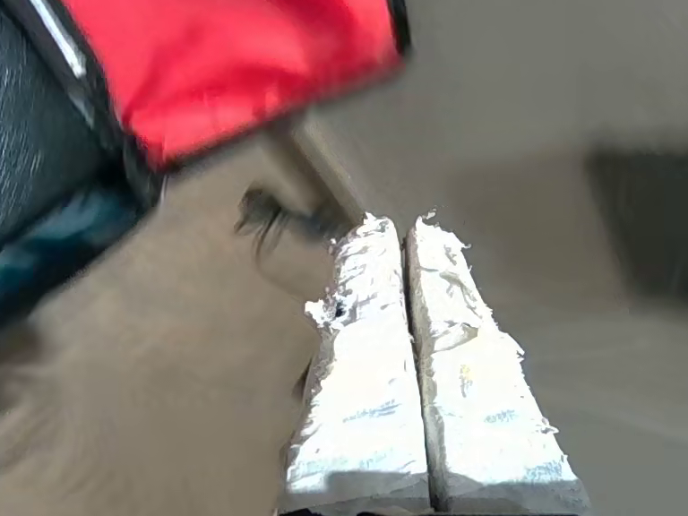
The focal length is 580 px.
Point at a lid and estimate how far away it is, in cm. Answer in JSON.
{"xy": [214, 38], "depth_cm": 35.7}
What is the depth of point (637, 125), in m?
0.375
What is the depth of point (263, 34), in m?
0.361
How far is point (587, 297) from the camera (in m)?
0.569
